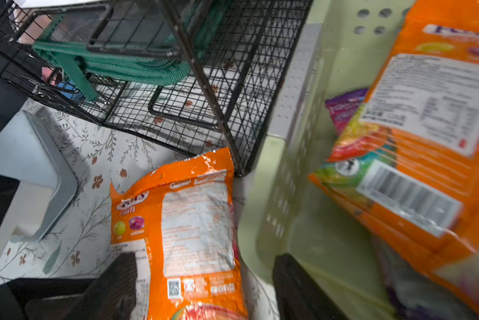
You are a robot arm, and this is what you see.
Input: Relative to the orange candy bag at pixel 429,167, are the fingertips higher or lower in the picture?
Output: Lower
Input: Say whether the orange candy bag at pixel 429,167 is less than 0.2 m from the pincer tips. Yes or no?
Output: Yes
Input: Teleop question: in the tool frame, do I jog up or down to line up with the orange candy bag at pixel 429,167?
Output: Up
